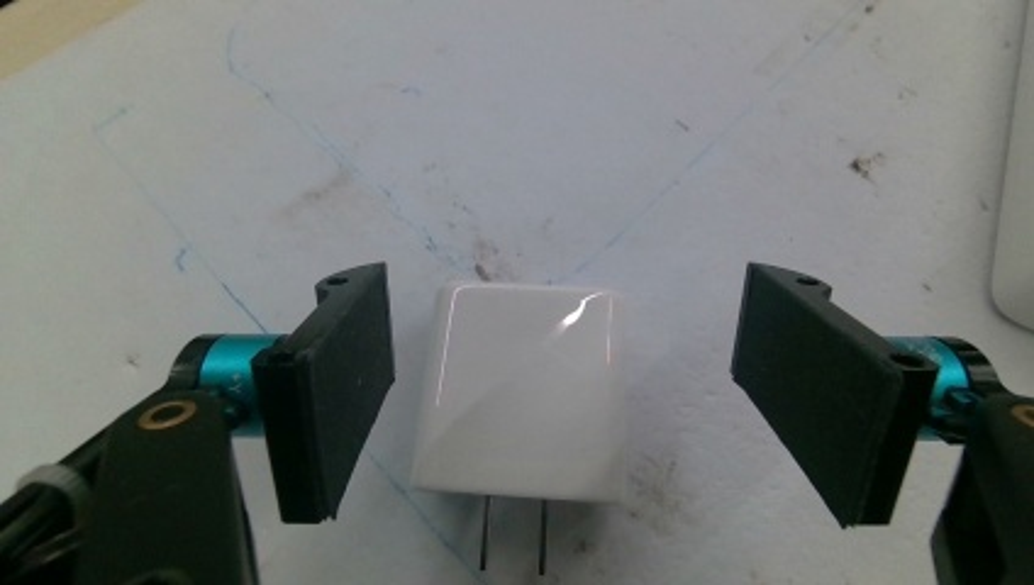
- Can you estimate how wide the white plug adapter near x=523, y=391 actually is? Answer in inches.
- It measures about 1.8 inches.
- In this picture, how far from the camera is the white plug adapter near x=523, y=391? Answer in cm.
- Somewhere near 11.7 centimeters.
